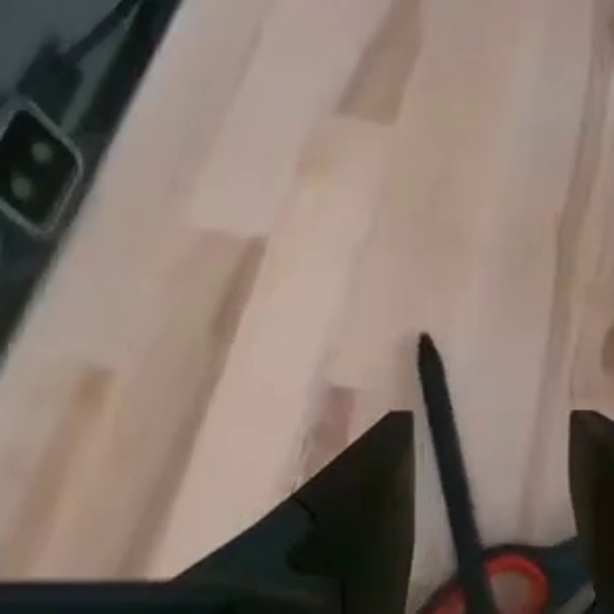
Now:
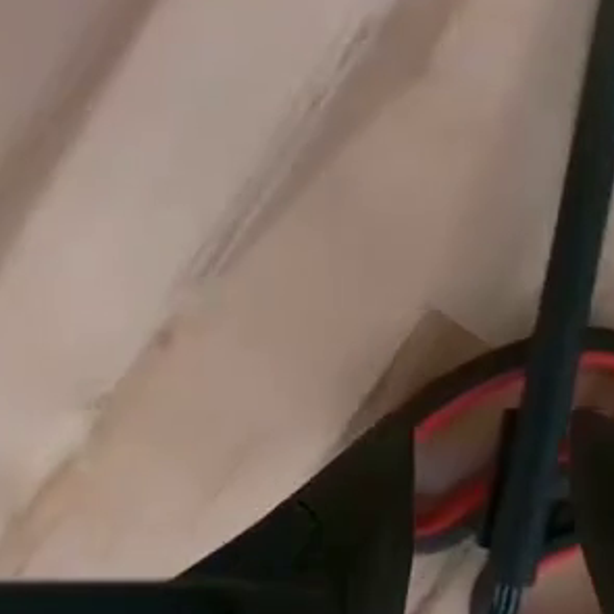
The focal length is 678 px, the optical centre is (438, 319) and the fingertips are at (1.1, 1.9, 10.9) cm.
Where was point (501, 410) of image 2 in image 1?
out of view
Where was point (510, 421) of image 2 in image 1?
out of view
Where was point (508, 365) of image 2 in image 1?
[452, 589]
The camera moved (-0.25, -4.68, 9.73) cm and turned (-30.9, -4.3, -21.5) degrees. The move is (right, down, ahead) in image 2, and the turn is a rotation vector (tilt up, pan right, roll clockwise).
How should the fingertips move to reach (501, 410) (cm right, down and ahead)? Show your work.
Match in image 1: out of view, so can't triangulate
Depth ≈ 14.9 cm
Right of the camera = (x - centre x) * depth / focal length = (501 - 438) * 14.9 / 678 = 1.4 cm
Down from the camera = (y - centre y) * depth / focal length = (410 - 319) * 14.9 / 678 = 2.0 cm
From the fingertips = (right, down, depth) - fingertips = (1.4, 2.0, 14.9) - (1.1, 1.9, 10.9) = (0.3, 0.1, 4.0) cm
If I closed now, would that point be between the fingertips? no
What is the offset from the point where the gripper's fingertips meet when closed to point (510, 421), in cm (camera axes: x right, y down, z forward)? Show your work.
Match in image 1: out of view, so can't triangulate
Depth ≈ 14.4 cm
Right of the camera = (x - centre x) * depth / focal length = (510 - 438) * 14.4 / 678 = 1.5 cm
Down from the camera = (y - centre y) * depth / focal length = (421 - 319) * 14.4 / 678 = 2.2 cm
From the fingertips = (right, down, depth) - fingertips = (1.5, 2.2, 14.4) - (1.1, 1.9, 10.9) = (0.4, 0.3, 3.5) cm
If I closed now, would that point be between the fingertips? no
